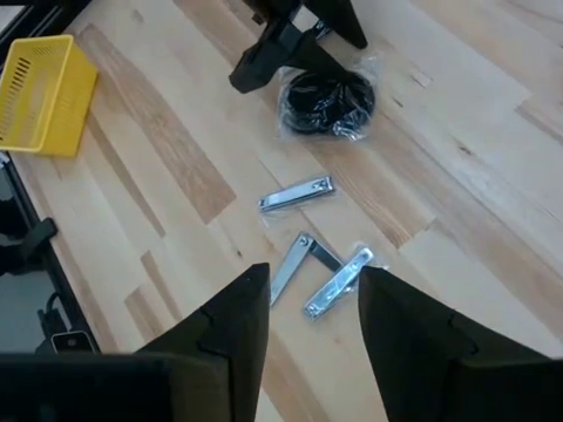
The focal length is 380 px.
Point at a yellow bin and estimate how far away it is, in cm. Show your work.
Location: (49, 60)
Endpoints: (27, 151), (59, 35)
Size in pixels = sqrt((59 - 27)^2 + (151 - 35)^2) = 120 px
True size: about 15.8 cm
Depth = focal length * true size / size in pixels = 380 * 15.8 / 120 = 50.0 cm
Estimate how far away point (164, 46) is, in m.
0.483
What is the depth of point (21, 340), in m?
1.511
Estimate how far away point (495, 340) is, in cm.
6.3
